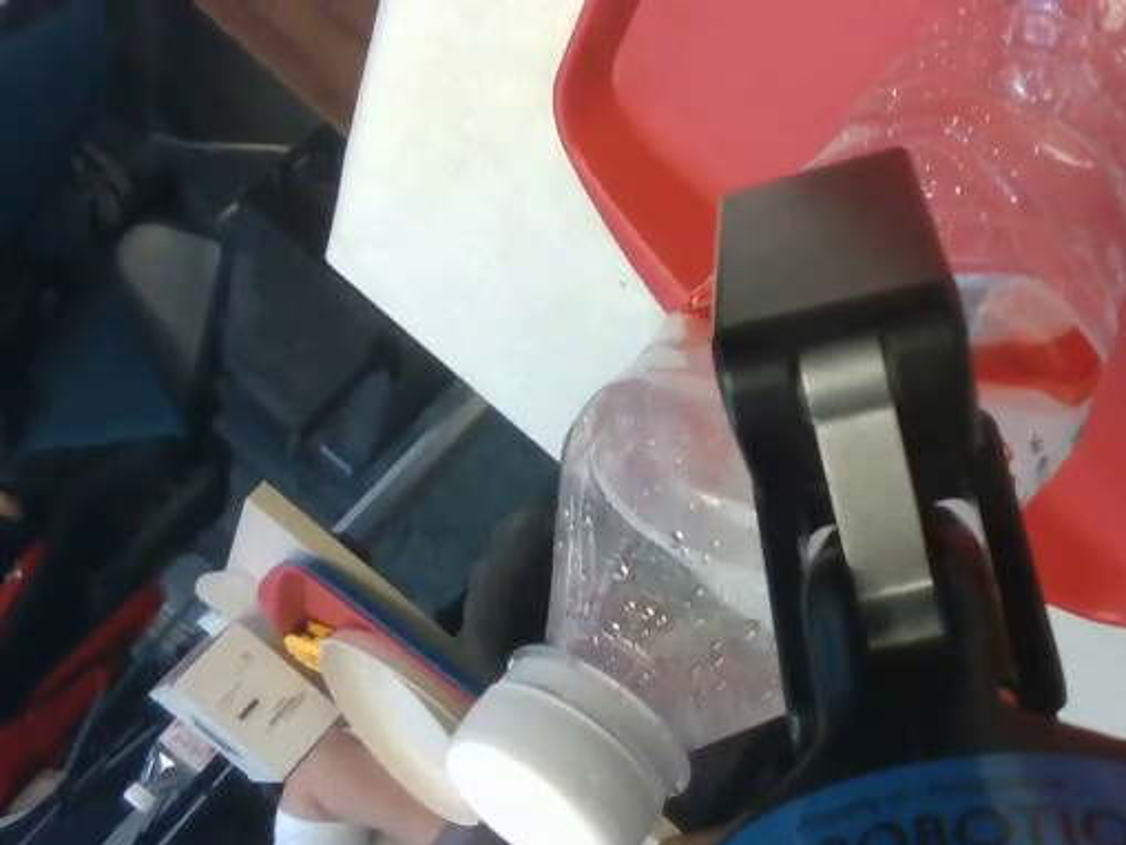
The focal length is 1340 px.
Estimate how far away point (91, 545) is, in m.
2.437
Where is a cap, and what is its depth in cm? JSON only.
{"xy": [563, 762], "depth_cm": 23.0}
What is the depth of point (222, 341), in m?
1.686
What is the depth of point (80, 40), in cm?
185.3
